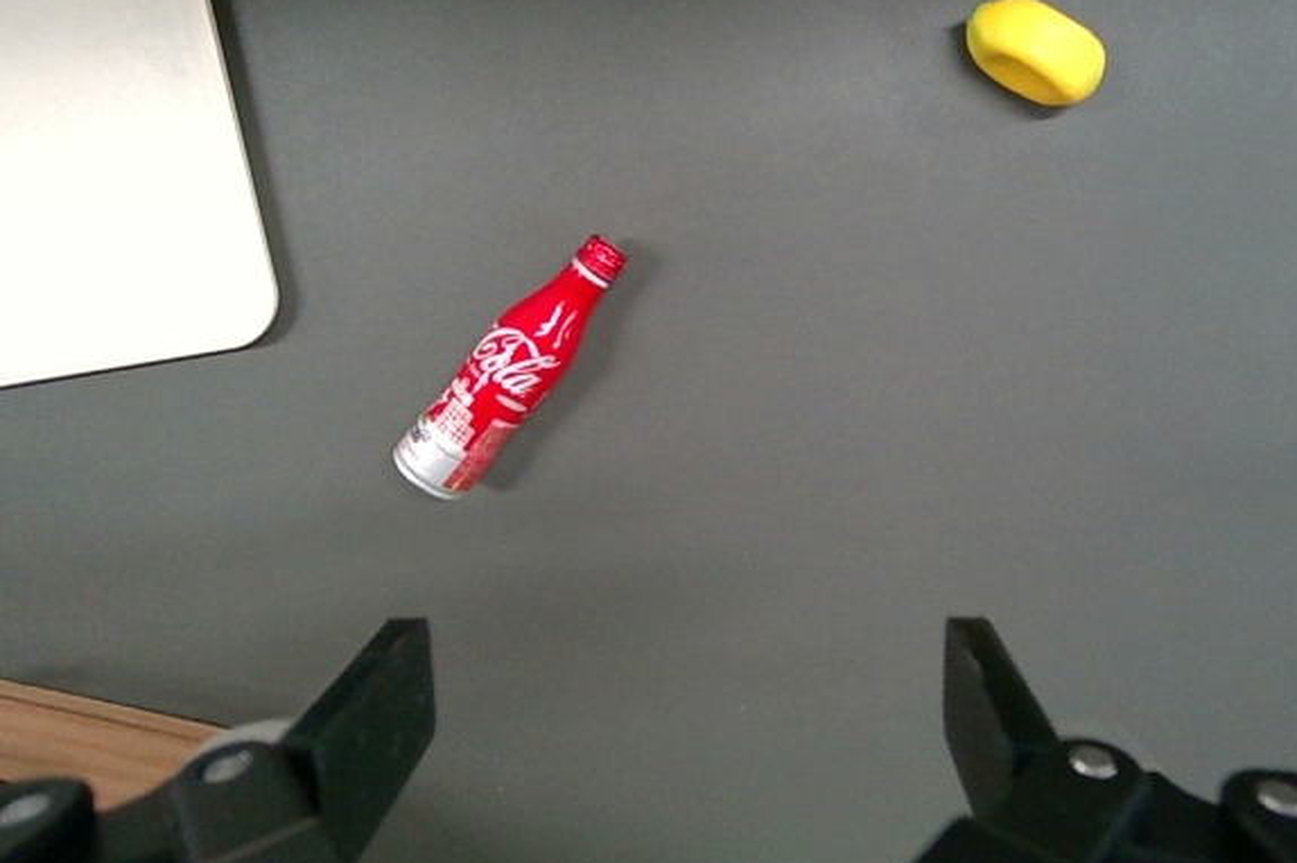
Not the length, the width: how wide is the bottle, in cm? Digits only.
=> 4.9
